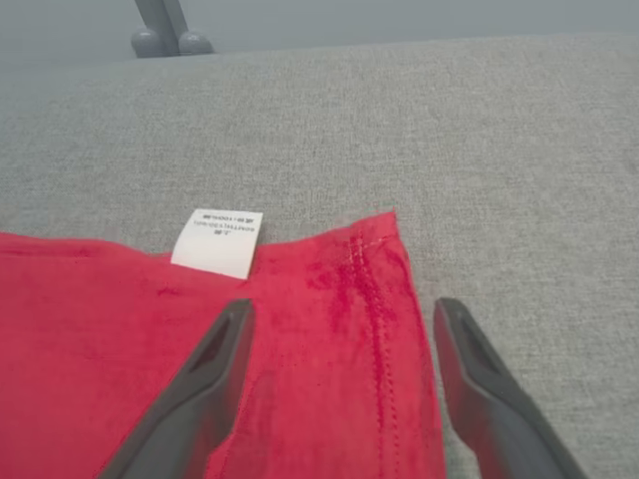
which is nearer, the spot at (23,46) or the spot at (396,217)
The spot at (396,217).

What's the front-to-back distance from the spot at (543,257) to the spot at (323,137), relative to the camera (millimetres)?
53mm.

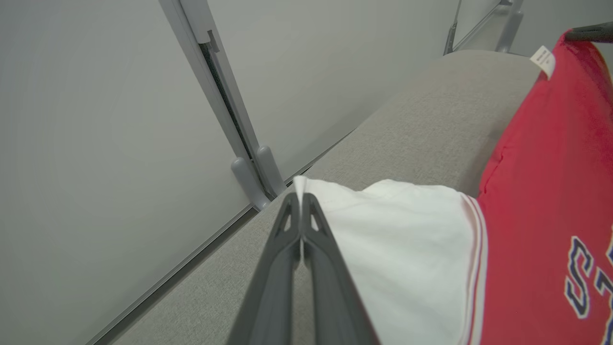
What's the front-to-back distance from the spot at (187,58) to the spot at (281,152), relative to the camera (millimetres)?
256mm.

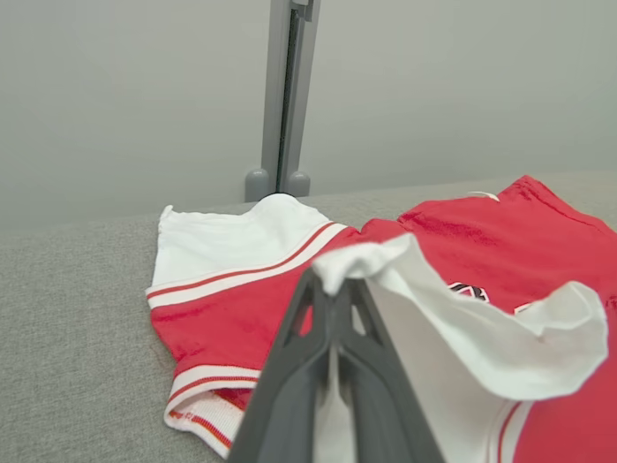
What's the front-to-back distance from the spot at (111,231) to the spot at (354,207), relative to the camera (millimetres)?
77mm.

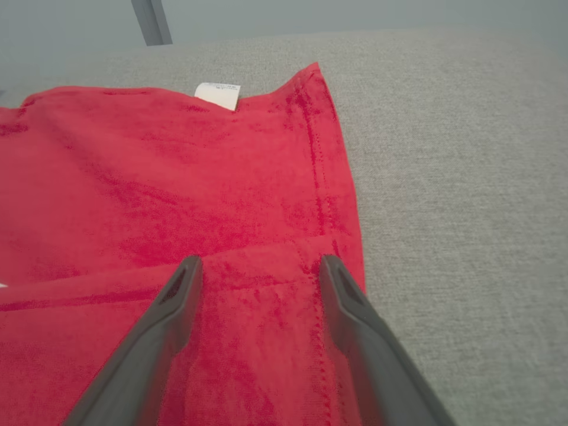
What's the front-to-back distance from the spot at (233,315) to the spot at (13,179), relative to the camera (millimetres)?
40mm.

